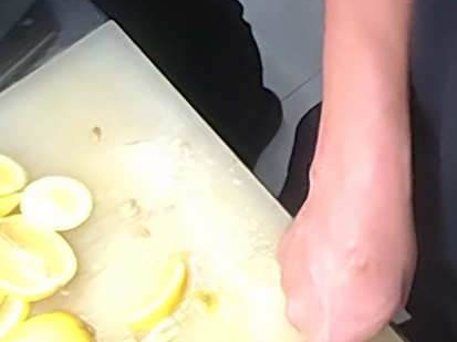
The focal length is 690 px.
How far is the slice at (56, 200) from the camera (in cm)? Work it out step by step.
Edges: (20, 205), (93, 205)
True size ≈ 4.9 cm
Apparent size = 93 − 20 = 73 px
Depth = focal length × true size ÷ apparent size = 690 × 4.9 ÷ 73 = 46.3 cm
